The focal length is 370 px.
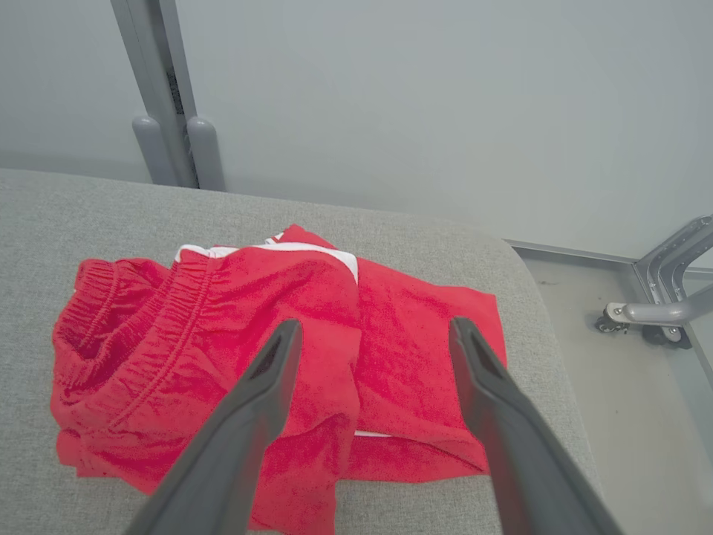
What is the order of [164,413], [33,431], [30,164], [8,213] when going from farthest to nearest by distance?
1. [30,164]
2. [8,213]
3. [33,431]
4. [164,413]

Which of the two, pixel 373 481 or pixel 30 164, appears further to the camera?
pixel 30 164

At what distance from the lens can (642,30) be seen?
17.04 inches

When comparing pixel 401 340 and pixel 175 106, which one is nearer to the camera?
pixel 401 340

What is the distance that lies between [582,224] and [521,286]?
0.55 m

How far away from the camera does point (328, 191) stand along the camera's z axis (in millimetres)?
676

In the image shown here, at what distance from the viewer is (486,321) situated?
27.6 cm

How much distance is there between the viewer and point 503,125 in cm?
55.6

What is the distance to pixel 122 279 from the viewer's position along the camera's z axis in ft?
0.66

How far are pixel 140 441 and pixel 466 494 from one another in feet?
0.62

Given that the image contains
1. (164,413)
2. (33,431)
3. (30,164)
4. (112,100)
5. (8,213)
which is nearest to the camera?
(164,413)

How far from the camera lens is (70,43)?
0.43 m

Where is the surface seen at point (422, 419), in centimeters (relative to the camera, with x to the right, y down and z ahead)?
(3.9, 8.9, 21.3)

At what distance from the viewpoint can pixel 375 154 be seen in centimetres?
60.6

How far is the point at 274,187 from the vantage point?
666 mm

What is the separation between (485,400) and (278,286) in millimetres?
144

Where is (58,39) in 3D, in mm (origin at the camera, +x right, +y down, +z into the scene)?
(-355, -271, 428)

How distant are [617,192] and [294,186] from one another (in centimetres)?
61.7

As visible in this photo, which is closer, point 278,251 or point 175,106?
point 278,251

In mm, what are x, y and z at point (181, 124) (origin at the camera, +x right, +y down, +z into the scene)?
(-262, -215, 554)

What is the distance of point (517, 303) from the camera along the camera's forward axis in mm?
318

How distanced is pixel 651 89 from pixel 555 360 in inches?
18.71

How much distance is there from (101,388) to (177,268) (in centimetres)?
6.2
